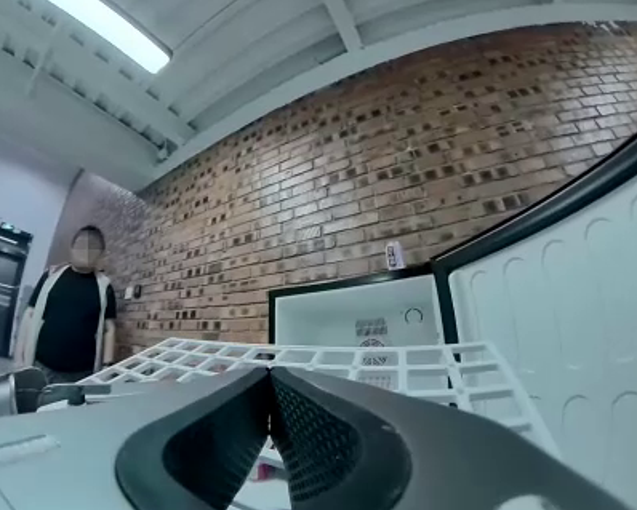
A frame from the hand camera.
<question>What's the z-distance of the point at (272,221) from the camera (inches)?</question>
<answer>approx. 44 in</answer>
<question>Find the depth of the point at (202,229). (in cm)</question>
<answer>approx. 133 cm</answer>
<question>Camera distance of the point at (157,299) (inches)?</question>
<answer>approx. 52 in</answer>
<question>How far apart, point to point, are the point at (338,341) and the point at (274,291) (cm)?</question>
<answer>approx. 26 cm</answer>
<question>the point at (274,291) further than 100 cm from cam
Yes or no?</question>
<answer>no</answer>
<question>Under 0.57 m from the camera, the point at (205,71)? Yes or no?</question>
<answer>no</answer>
